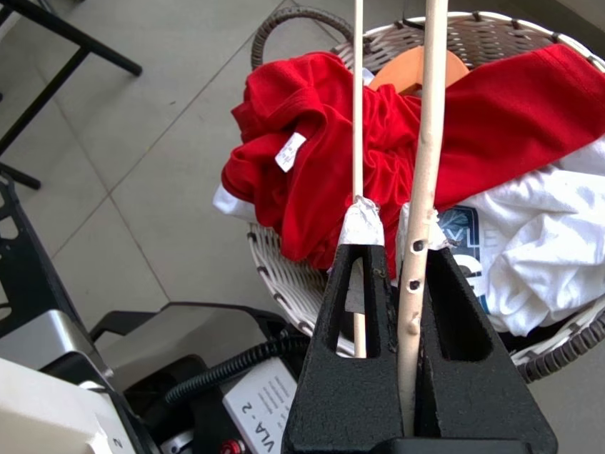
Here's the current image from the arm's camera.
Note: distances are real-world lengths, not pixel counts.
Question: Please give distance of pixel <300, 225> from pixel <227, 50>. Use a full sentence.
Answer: As the crow flies, pixel <300, 225> to pixel <227, 50> is 77.7cm.

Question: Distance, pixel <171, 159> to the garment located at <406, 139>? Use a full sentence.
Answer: A straight line from pixel <171, 159> to the garment located at <406, 139> would be 78.1cm long.

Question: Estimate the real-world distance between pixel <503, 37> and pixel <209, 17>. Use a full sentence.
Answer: Going straight from pixel <503, 37> to pixel <209, 17> covers 84.8cm.

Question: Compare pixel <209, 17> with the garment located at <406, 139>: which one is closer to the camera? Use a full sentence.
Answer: Of pixel <209, 17> and the garment located at <406, 139>, the shallower in depth is the garment located at <406, 139>.

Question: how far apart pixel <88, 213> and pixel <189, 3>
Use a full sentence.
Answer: The actual distance between pixel <88, 213> and pixel <189, 3> is close to 55.6cm.

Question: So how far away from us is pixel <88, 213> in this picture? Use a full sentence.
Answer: The image puts pixel <88, 213> at a depth of 118.0cm.

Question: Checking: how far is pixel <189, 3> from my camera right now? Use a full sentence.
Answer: The scene depth at pixel <189, 3> is 114.4cm.

